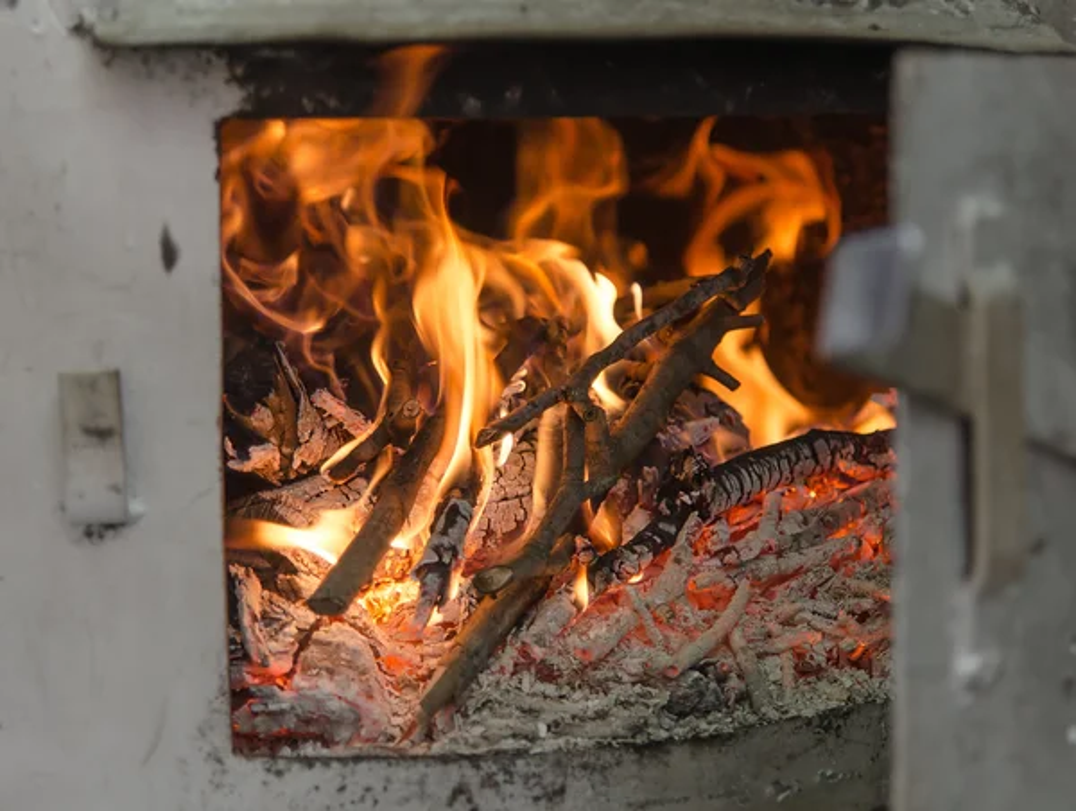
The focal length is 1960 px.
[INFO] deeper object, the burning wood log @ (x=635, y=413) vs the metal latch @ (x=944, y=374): The burning wood log
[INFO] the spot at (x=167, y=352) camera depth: 35.0 inches
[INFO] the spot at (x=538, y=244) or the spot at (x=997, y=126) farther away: The spot at (x=538, y=244)
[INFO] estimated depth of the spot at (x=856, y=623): 40.3 inches
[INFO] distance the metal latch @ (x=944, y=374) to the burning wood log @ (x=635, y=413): 13.2 inches
